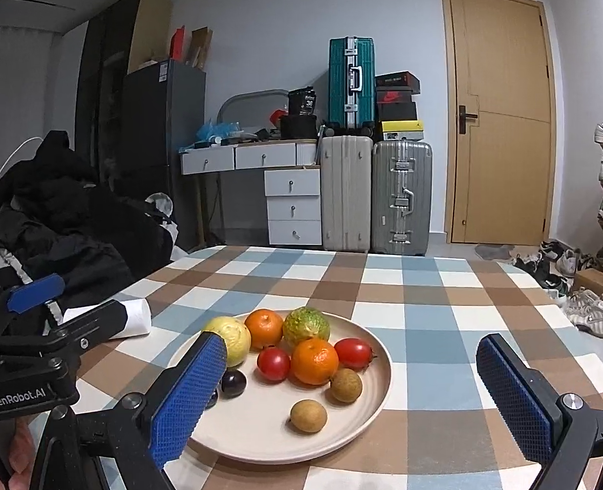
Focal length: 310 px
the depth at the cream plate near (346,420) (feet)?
0.7 ft.
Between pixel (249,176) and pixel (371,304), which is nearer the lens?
Pixel (371,304).
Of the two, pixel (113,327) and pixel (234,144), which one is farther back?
Pixel (234,144).
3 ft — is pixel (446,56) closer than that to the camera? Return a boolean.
False
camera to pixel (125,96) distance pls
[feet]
7.0 ft.
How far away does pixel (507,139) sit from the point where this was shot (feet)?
6.9 ft.
